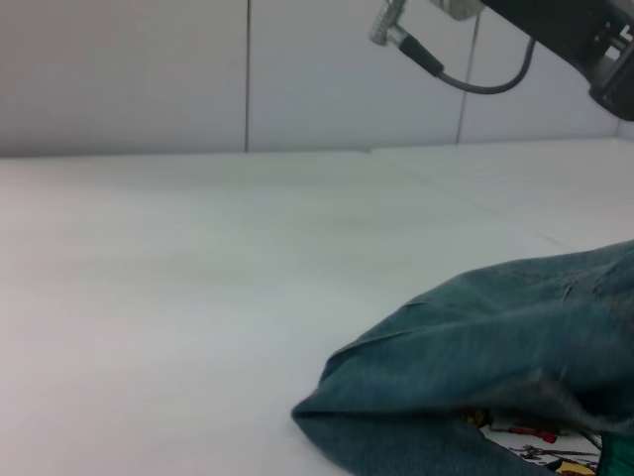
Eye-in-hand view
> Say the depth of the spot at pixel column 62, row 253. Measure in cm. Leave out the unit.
51.4
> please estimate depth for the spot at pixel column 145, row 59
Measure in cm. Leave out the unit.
78.2
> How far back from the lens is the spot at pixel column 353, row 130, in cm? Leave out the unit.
95.0
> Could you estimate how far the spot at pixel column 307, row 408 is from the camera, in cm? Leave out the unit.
32.4
